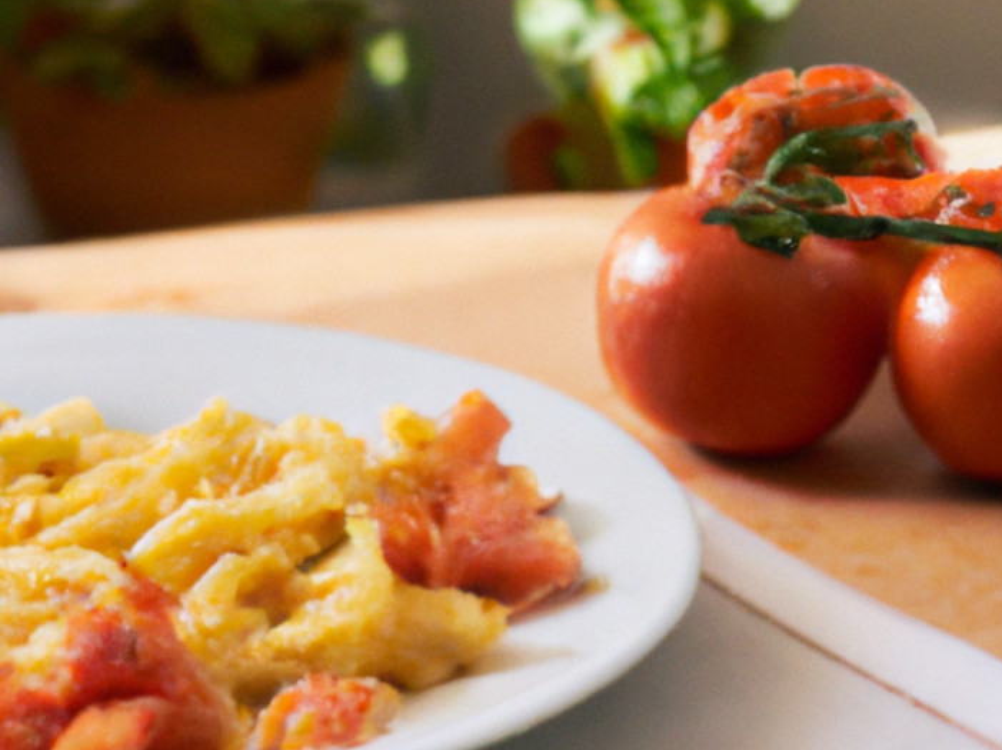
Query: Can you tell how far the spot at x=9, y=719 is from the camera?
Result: 0.618 m
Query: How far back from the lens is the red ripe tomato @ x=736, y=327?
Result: 0.815 m
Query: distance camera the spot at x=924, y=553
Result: 0.793 m
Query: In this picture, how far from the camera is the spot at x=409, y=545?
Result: 0.694 m
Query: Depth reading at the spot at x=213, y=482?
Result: 0.707 m
